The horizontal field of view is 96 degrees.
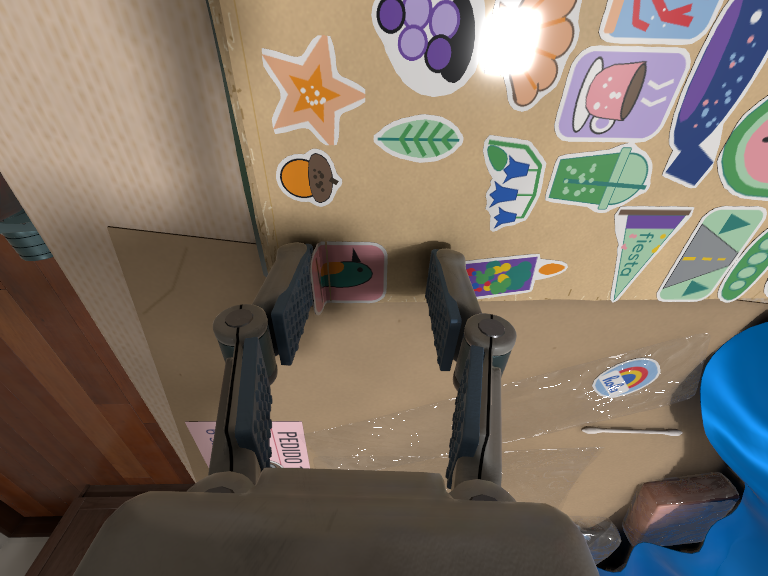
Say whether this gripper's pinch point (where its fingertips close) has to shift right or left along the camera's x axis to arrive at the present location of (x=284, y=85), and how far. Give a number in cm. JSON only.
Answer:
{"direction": "left", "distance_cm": 2.6}

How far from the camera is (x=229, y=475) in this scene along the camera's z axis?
6.5cm

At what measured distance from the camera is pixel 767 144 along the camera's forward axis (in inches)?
4.92

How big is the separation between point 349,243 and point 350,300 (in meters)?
0.03

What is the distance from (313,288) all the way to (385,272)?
33 mm

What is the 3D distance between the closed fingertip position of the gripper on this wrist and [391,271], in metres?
0.02

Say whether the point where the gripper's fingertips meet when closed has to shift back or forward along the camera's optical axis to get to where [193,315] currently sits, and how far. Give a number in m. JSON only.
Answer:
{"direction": "forward", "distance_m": 0.037}

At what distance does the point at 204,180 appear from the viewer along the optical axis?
0.14 meters

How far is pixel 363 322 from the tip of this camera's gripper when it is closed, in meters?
0.05

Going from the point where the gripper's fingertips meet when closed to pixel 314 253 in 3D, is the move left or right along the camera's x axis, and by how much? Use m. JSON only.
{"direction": "left", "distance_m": 0.022}

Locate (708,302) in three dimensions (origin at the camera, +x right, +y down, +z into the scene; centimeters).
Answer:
(16.8, 0.8, 17.8)

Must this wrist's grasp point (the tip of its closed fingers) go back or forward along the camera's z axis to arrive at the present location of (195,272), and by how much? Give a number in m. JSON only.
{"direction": "forward", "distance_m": 0.022}

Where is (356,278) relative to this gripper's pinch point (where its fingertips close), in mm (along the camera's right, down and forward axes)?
(-7, -5, 18)

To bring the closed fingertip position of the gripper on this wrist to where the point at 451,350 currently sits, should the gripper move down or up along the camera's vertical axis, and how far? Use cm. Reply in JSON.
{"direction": "down", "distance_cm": 2.0}

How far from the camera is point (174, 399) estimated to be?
0.697 ft

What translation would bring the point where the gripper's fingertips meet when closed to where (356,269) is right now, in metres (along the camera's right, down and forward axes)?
(-0.007, -0.009, 0.015)

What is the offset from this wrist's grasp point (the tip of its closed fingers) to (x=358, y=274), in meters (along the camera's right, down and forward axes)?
(-0.006, -0.006, 0.017)

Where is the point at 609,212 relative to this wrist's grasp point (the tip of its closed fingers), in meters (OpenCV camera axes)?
(0.097, -0.031, 0.003)

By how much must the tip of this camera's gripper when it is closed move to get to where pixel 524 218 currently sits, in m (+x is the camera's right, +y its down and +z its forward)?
(0.062, -0.029, 0.003)

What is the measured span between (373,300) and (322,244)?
3.6 centimetres
